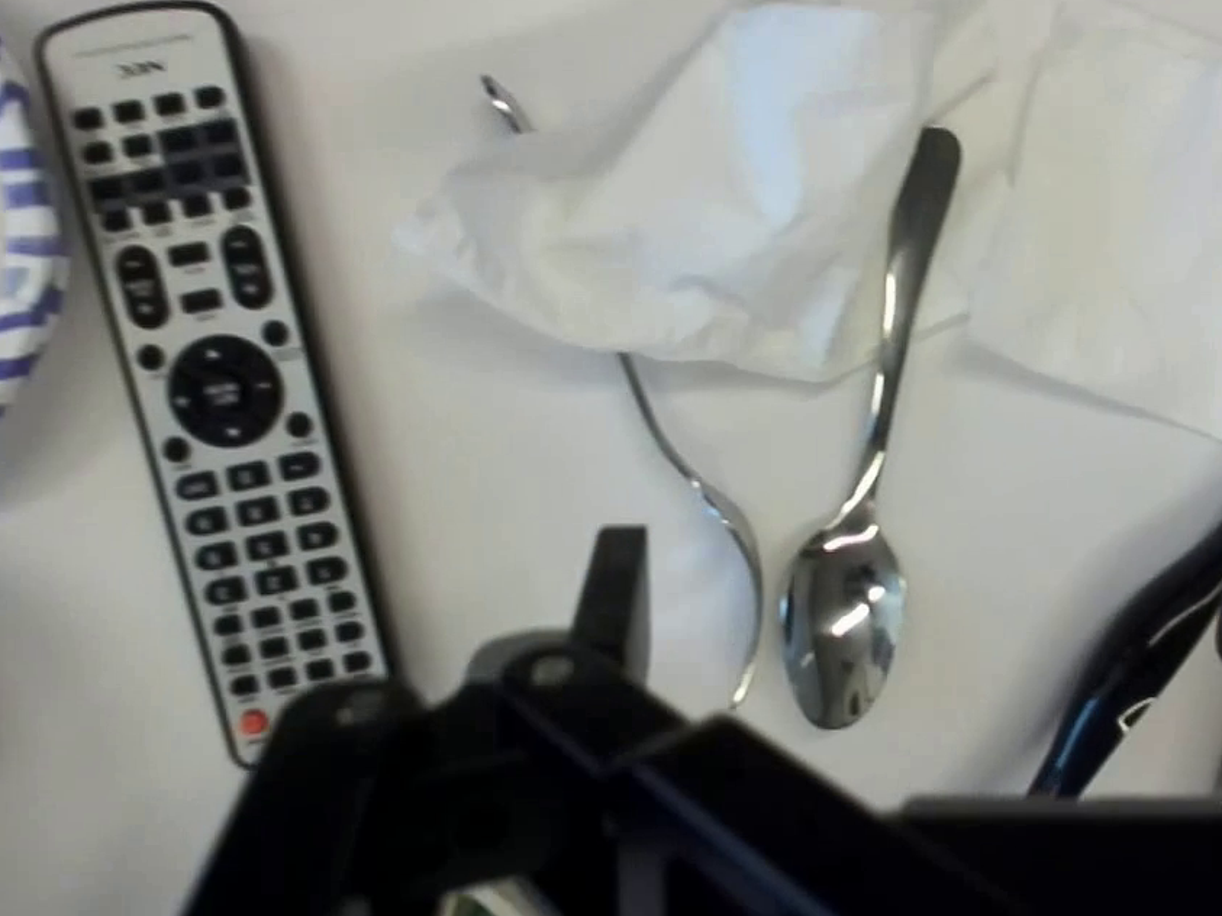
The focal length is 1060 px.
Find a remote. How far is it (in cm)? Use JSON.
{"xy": [141, 60], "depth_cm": 27.1}
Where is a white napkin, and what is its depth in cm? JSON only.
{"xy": [1211, 284], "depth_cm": 32.7}
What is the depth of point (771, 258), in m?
0.28
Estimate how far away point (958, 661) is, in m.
0.33
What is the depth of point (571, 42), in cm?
30.2
